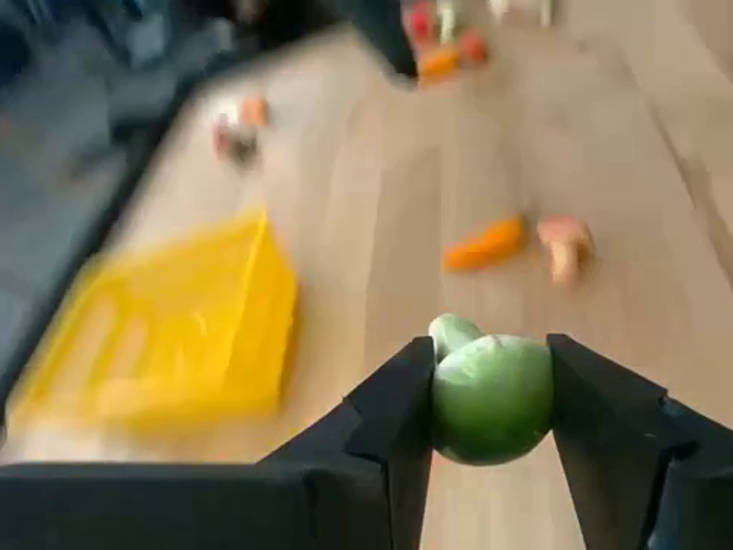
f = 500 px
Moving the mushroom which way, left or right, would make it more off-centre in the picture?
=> right
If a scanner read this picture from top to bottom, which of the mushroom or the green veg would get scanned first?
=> the mushroom
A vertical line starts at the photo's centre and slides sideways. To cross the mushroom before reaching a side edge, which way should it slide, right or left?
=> right
